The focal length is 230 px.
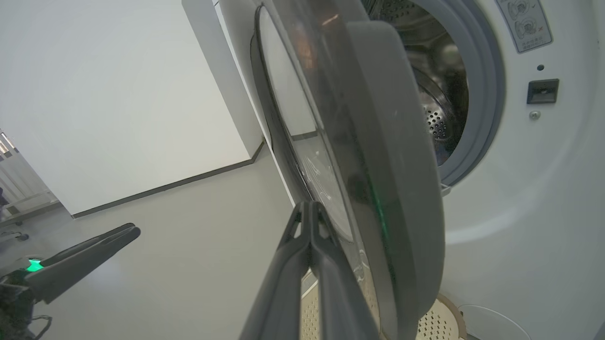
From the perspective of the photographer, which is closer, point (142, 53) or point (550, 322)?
point (550, 322)

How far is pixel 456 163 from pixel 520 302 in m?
0.21

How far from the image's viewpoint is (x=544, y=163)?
213mm

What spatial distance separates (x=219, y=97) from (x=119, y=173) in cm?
99.5

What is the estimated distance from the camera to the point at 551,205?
0.21 m

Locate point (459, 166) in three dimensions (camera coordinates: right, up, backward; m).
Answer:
(0.194, 0.004, -0.281)

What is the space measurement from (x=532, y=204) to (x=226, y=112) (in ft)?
4.72

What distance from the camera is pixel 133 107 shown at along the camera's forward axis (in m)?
1.45

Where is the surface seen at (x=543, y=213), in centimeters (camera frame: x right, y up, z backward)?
(24.4, -4.4, -22.3)

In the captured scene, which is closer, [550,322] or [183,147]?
[550,322]

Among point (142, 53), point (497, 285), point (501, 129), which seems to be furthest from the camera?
point (142, 53)

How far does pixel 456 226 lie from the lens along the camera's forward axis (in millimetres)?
317

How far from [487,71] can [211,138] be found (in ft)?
4.97

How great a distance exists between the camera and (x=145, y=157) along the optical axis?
1594 mm

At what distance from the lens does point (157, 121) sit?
4.874ft

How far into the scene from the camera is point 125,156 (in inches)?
62.95

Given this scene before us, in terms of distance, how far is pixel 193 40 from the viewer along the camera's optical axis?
1255mm

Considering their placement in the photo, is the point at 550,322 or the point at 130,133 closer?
the point at 550,322

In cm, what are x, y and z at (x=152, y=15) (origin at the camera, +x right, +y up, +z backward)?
(-81.9, 84.6, -122.4)

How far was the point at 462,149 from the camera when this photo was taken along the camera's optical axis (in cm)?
26.6

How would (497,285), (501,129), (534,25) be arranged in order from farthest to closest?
1. (497,285)
2. (501,129)
3. (534,25)

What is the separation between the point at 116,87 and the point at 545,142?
73.73 inches

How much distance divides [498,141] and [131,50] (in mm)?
1745
